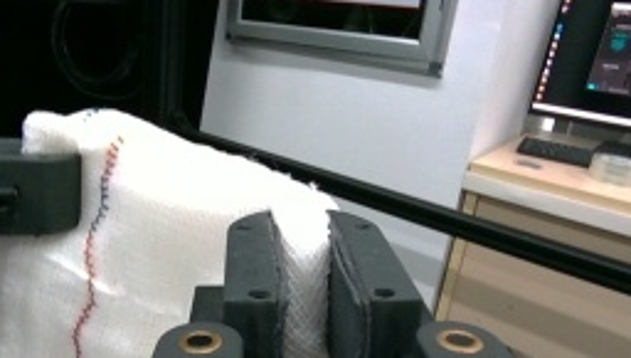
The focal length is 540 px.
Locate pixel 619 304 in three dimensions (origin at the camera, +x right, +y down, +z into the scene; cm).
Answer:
(62.8, 26.4, 117.2)

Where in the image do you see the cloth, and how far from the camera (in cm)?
[139,260], 14.5 cm

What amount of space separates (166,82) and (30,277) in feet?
3.98

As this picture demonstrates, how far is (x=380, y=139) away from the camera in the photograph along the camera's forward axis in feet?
4.42

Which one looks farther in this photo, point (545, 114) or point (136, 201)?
point (545, 114)

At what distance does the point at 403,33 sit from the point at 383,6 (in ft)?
0.26

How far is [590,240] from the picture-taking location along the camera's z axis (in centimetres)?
114.4

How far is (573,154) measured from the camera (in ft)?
4.44

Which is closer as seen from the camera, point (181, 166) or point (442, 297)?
point (181, 166)

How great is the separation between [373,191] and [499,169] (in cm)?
34.8

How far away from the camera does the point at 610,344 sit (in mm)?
1194

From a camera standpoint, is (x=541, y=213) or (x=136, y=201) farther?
(x=541, y=213)

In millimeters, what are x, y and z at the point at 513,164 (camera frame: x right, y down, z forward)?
(440, -30, 1269)

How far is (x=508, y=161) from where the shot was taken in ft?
4.25

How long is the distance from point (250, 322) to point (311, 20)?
1379 millimetres

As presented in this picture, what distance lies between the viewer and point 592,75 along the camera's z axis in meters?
1.47

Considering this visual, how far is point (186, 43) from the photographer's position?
1.31 metres

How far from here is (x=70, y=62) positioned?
1.26 m
